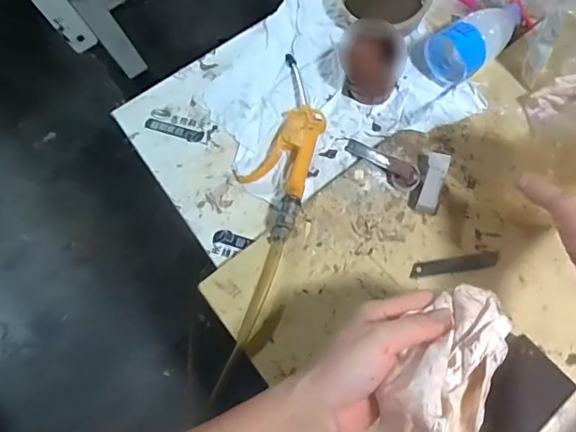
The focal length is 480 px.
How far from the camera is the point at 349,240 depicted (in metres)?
0.542

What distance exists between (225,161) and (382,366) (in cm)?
37.2

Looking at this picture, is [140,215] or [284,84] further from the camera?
[140,215]

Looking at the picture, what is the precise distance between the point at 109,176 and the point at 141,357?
601 mm

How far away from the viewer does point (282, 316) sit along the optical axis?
525 mm

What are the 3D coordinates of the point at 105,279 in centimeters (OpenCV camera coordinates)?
(-57.1, 20.5, 161.4)

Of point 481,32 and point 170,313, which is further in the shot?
point 170,313

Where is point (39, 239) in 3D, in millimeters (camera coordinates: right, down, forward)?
(-774, 77, 1632)

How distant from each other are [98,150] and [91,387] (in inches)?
30.41

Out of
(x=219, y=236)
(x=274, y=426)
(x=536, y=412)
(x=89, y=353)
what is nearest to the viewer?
(x=274, y=426)

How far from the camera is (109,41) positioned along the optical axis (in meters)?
1.467

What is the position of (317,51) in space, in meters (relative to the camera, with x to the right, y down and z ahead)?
(0.043, -0.224, 0.659)

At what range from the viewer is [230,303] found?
0.542 meters

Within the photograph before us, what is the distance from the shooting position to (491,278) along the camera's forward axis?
50.4 centimetres

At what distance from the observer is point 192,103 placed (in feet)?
2.157

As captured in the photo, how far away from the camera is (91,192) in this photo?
1665mm

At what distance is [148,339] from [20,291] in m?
0.400

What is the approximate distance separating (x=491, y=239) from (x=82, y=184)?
1491 mm

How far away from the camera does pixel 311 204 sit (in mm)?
567

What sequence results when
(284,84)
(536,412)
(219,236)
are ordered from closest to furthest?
(536,412), (219,236), (284,84)

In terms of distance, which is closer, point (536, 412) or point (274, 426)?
point (274, 426)

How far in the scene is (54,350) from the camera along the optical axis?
1.607m

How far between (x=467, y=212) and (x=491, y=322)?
0.234 meters
